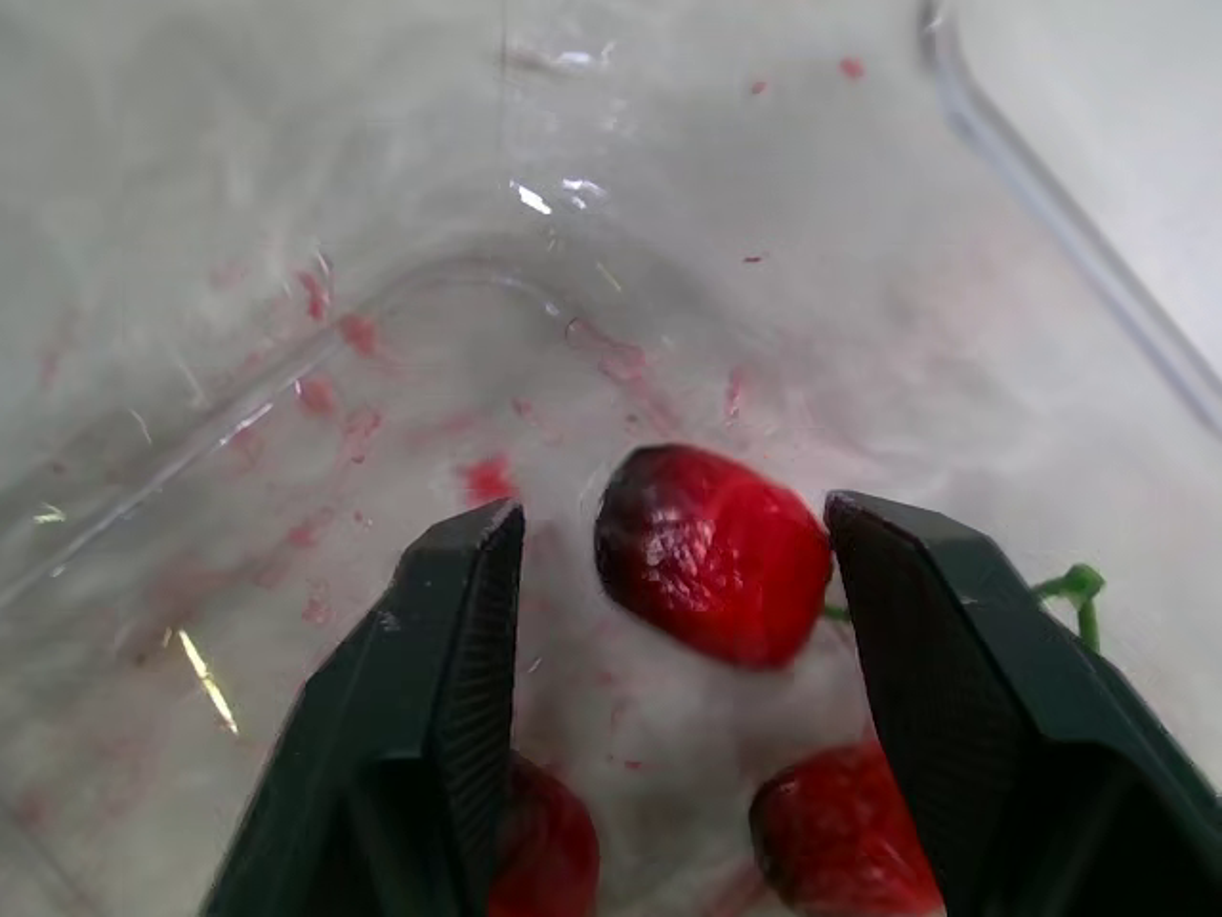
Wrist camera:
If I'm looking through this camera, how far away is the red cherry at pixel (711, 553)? About 9 centimeters.
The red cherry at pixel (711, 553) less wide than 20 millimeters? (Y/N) N.
